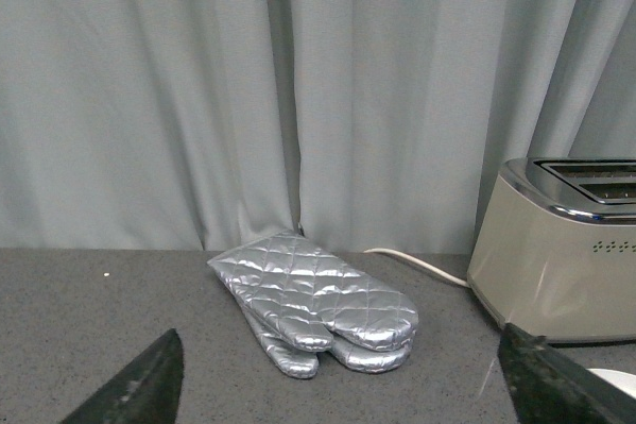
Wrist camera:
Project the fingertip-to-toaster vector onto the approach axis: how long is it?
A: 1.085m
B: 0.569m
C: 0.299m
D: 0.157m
C: 0.299m
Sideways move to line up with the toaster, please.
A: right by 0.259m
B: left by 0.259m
A: right by 0.259m
